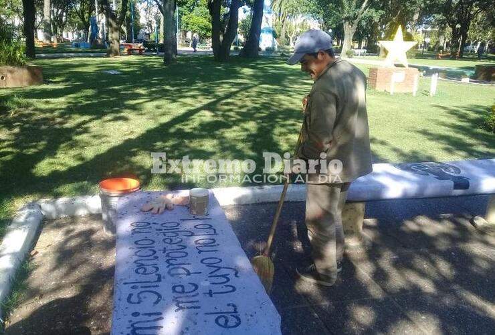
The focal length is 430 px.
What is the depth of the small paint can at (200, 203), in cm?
332.8
